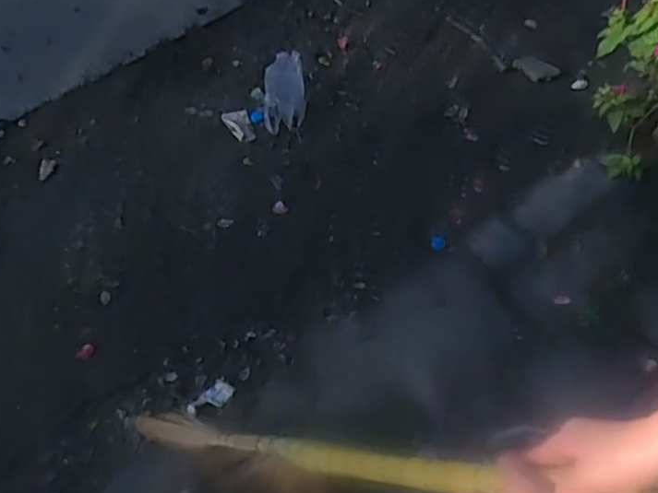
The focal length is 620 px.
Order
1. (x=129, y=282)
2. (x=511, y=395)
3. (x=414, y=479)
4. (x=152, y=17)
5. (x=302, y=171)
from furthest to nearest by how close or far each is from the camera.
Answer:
1. (x=152, y=17)
2. (x=302, y=171)
3. (x=129, y=282)
4. (x=511, y=395)
5. (x=414, y=479)

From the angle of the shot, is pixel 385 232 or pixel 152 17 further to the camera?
pixel 152 17

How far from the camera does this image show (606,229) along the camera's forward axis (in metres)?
1.430

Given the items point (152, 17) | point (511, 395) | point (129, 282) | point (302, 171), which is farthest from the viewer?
point (152, 17)

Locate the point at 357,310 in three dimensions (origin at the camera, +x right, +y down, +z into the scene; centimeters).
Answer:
(6.1, 13.7, 134.0)

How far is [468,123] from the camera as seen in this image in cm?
161.7

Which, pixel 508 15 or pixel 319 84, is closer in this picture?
pixel 319 84

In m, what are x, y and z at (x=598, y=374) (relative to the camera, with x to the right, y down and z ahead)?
(0.532, 0.253, 1.241)

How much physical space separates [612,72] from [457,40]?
43.3cm

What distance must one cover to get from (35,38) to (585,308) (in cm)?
156.6

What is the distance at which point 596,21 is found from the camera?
182.1 centimetres

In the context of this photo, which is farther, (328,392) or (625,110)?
(625,110)

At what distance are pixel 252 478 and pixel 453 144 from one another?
3.051 feet

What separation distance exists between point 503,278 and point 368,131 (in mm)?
509

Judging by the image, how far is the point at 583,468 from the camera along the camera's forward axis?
18.54 inches

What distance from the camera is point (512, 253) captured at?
1.428 m

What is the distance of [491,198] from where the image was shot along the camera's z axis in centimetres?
150.3

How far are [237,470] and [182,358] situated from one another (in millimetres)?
271

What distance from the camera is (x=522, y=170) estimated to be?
1.533m

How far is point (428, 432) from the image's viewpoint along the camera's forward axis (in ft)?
3.753

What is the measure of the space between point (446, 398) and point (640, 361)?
1.339 feet

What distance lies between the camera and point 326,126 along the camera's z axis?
1593 millimetres

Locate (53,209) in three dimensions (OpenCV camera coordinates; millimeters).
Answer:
(-666, -89, 1497)
